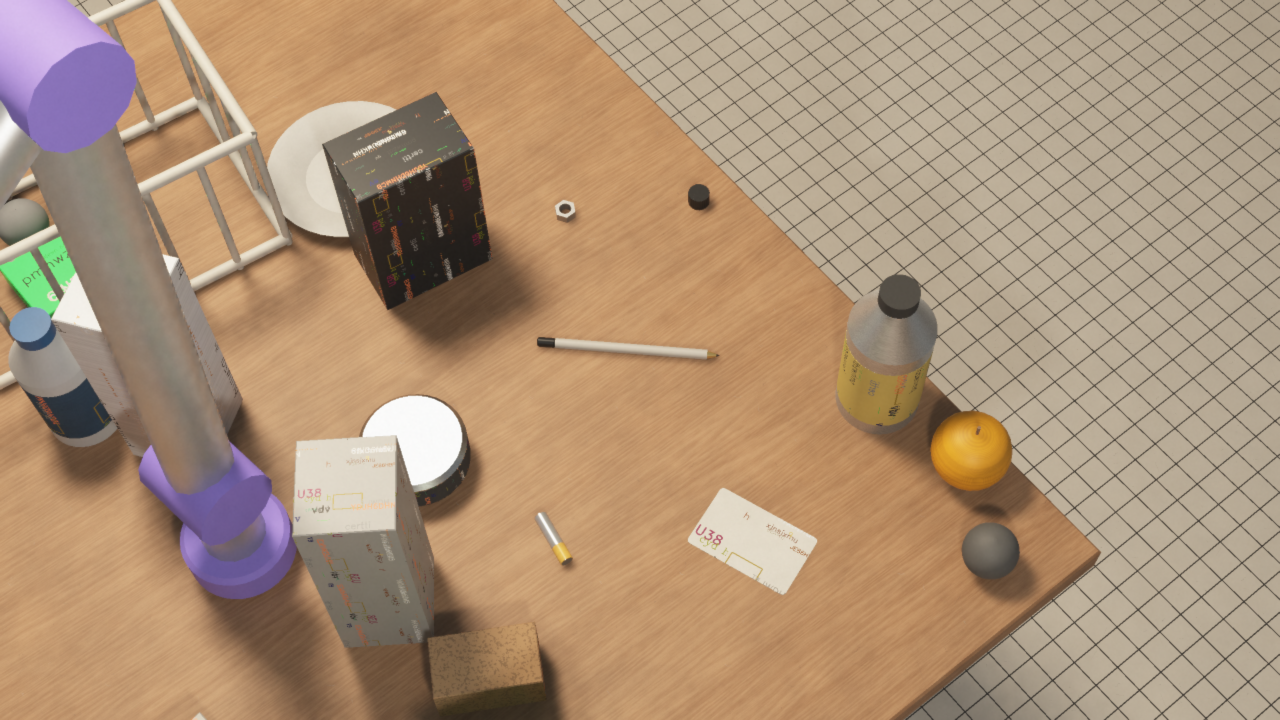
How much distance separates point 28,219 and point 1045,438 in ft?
4.069

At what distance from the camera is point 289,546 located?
1305 mm

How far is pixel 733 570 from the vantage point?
1316 mm

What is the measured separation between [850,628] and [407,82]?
2.086 feet

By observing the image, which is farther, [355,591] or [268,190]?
[268,190]

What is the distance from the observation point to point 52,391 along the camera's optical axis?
1.297m

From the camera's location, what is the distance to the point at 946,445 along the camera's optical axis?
1.311 m

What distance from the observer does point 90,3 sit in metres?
2.497

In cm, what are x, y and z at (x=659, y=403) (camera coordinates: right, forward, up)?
(1.6, 138.8, -3.5)

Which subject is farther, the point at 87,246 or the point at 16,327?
the point at 16,327

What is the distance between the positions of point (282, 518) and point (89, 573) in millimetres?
159

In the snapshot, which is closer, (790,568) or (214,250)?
(790,568)

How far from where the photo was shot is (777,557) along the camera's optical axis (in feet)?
4.330

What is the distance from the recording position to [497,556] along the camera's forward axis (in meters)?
1.325

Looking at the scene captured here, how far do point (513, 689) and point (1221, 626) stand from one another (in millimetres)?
1088

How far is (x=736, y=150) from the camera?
2351mm

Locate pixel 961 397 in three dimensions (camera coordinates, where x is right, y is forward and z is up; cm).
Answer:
(40.1, 215.9, -4.7)
